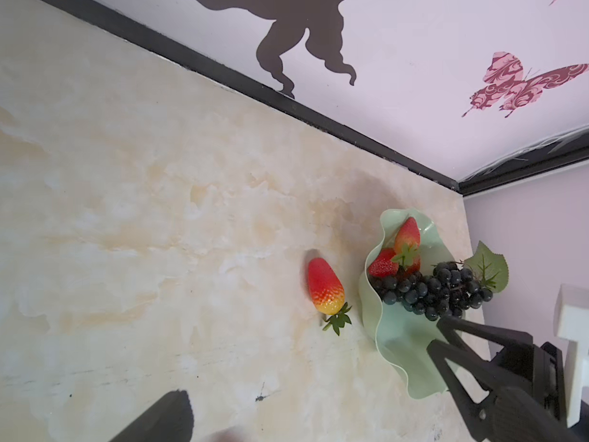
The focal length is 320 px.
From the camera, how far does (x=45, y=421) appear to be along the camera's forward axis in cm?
21.6

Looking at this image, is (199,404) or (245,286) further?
(245,286)

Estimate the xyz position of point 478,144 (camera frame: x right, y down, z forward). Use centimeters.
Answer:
(38.5, -14.9, 62.3)

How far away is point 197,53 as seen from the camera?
1.193 feet

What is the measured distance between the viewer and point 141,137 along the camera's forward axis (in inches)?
11.39

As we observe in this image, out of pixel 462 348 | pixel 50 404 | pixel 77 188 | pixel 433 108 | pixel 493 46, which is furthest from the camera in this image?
pixel 433 108

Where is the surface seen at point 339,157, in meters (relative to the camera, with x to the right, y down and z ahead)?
(0.067, -0.084, 0.453)

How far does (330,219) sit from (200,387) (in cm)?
22.6

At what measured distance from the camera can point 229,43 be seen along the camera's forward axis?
1.184ft

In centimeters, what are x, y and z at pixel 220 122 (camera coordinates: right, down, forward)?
(-7.2, -9.4, 34.2)

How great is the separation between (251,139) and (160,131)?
0.092 m

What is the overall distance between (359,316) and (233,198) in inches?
8.30

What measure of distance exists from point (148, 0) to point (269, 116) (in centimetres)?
14.3

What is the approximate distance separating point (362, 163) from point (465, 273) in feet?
0.698

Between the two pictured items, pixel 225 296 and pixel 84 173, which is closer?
pixel 84 173

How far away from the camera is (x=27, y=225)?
0.233 metres

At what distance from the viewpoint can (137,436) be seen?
3.20 inches

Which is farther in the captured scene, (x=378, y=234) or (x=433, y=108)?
(x=433, y=108)

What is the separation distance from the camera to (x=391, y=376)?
1.379 ft

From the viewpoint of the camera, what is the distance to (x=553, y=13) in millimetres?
338

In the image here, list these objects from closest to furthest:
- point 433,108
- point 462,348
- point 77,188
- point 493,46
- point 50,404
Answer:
point 50,404 → point 77,188 → point 462,348 → point 493,46 → point 433,108

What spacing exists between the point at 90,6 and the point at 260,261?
0.250 metres

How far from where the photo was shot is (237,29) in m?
0.348
